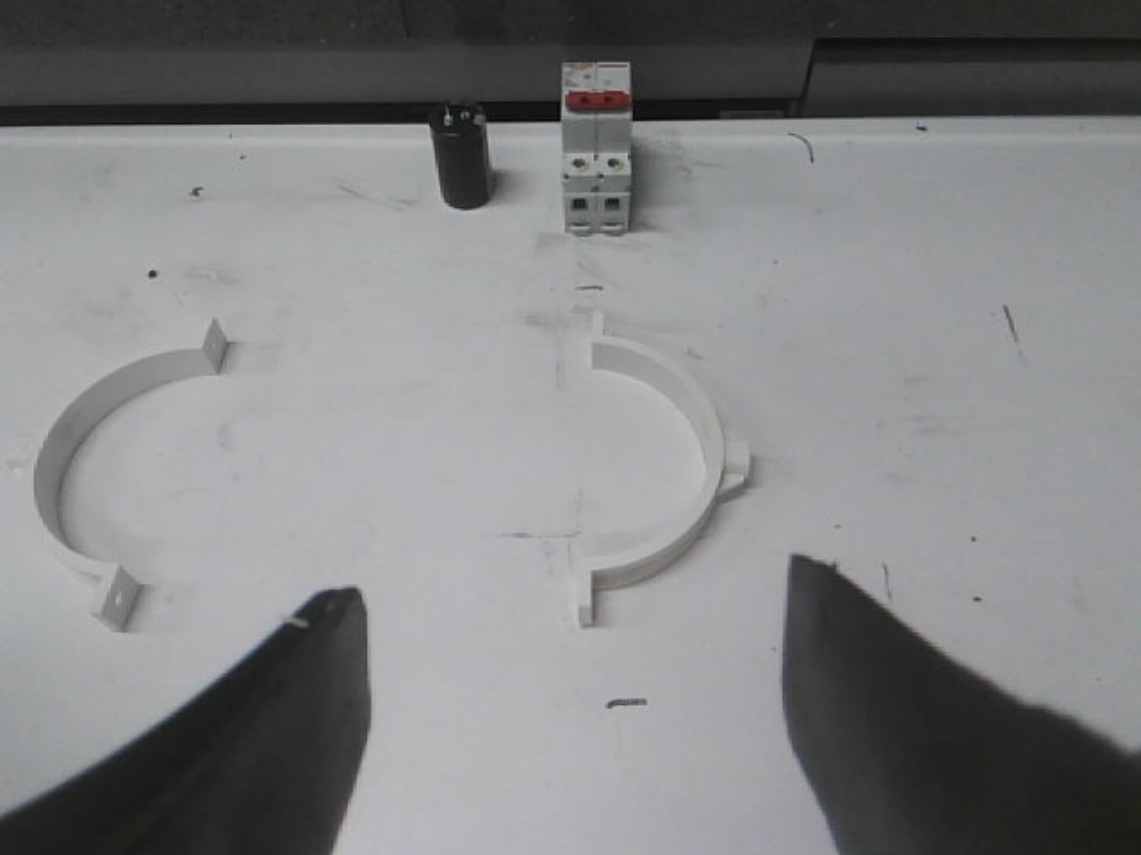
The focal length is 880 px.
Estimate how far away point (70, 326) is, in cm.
45.5
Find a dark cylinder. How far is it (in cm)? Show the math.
Position in the image: (457, 123)
Opposite edges: (455, 101), (466, 208)
Apparent size = √((466 - 455)² + (208 - 101)²) = 108 px
Real size ≈ 5.7 cm
Distance from the camera = focal length · real size / apparent size = 880 · 5.7 / 108 = 46.4 cm
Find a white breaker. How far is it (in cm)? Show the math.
Position in the image: (596, 88)
Opposite edges: (597, 63), (597, 232)
Apparent size = 232 - 63 = 169 px
Real size ≈ 8.5 cm
Distance from the camera = focal length · real size / apparent size = 880 · 8.5 / 169 = 44.3 cm
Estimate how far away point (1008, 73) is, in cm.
51.0
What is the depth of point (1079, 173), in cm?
49.7
